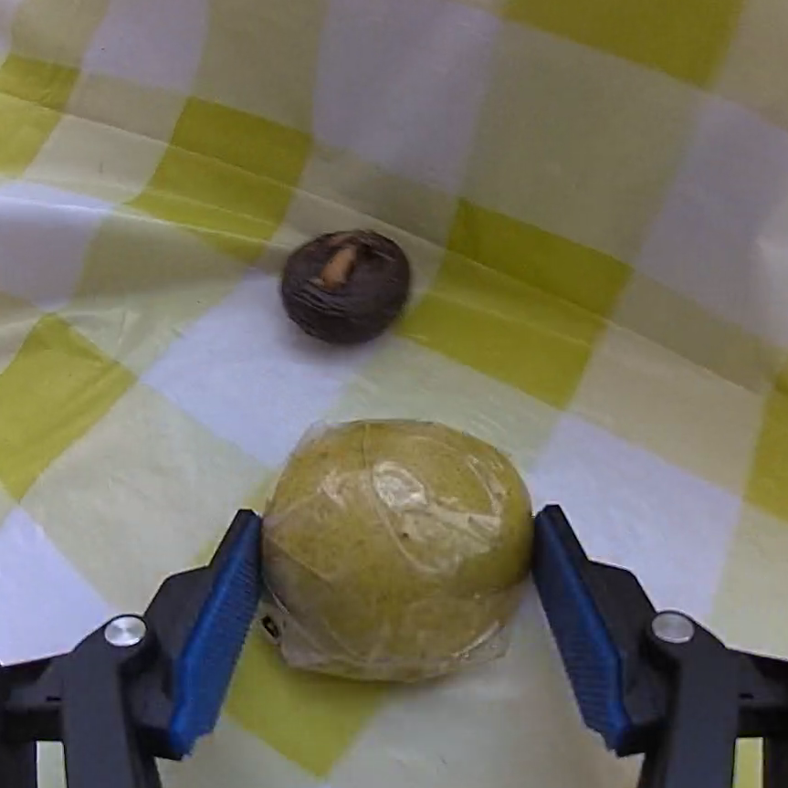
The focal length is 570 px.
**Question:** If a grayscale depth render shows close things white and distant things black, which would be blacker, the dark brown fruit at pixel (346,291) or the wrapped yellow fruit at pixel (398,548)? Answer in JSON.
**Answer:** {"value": "the dark brown fruit"}

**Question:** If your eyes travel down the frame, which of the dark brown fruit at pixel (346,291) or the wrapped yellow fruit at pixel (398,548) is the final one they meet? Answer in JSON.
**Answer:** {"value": "the wrapped yellow fruit"}

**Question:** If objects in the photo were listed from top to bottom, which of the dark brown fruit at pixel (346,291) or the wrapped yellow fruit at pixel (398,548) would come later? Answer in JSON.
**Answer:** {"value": "the wrapped yellow fruit"}

